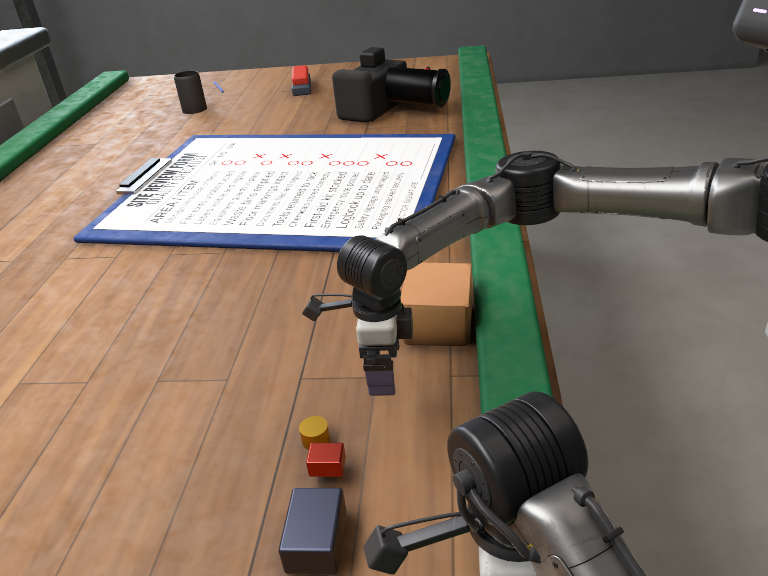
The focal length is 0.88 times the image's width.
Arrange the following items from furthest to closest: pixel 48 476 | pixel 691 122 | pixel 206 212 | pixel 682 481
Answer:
pixel 691 122, pixel 682 481, pixel 206 212, pixel 48 476

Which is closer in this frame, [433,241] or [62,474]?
[433,241]

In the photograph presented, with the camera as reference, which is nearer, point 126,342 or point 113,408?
point 113,408

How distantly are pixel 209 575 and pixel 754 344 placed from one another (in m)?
2.20

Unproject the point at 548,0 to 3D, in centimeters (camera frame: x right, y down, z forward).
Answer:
(115.5, -201.8, 479.2)

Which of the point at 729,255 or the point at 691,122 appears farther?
the point at 691,122

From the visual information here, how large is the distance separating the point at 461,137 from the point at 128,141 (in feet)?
3.63

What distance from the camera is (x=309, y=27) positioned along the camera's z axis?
5013 mm

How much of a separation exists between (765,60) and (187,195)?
4869mm

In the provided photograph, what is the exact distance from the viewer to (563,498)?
432 millimetres

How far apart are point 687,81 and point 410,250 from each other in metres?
4.62

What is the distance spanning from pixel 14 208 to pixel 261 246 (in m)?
0.82

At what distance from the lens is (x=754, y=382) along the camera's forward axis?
227.5cm

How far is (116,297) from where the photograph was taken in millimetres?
1457

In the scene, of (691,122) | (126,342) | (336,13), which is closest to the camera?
(126,342)

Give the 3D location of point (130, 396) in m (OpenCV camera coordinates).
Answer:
(-0.439, 0.188, 1.182)

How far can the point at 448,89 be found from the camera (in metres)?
2.21

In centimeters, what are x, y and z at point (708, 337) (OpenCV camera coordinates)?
(118.2, 18.0, 248.7)

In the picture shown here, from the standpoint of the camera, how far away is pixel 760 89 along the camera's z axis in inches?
179.38

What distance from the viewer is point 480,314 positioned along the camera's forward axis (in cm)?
121.8

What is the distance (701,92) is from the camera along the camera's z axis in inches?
181.34

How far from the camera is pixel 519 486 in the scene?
43.4cm

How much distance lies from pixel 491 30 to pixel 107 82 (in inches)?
120.90
